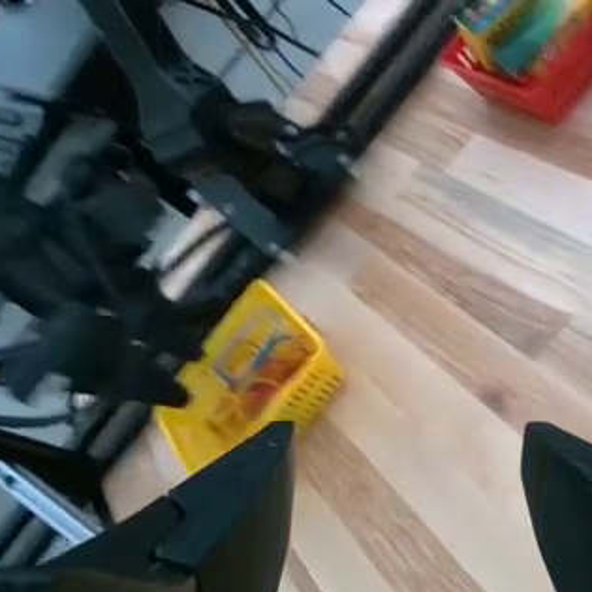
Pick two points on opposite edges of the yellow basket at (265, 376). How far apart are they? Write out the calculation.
True span ≈ 15.4 cm
Edge pixels: (181, 458), (309, 323)
Apparent span = √((309 - 181)² + (458 - 323)²) = 186 px
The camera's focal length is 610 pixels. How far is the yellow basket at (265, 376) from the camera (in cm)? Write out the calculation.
Depth = focal length × true span / apparent span = 610 × 15.4 / 186 = 50.5 cm
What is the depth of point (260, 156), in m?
0.558
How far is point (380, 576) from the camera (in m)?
0.415
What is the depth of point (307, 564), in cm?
45.1
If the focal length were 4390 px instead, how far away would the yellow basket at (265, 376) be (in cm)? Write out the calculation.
Depth = focal length × true span / apparent span = 4390 × 15.4 / 186 = 363.5 cm
